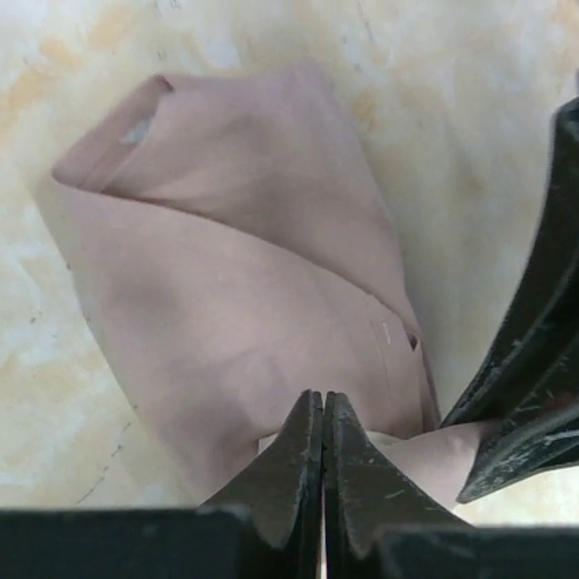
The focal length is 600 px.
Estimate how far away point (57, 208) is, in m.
0.17
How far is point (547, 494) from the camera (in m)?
0.23
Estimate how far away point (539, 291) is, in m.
0.16
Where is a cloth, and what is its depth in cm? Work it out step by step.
Position in the image: (222, 200)
Endpoints: (115, 370), (398, 250)
Apparent span = sqrt((398 - 115)^2 + (370 - 250)^2) = 307 px
Actual span ≈ 10.0 cm
Depth = focal length * actual span / apparent span = 600 * 10.0 / 307 = 19.5 cm
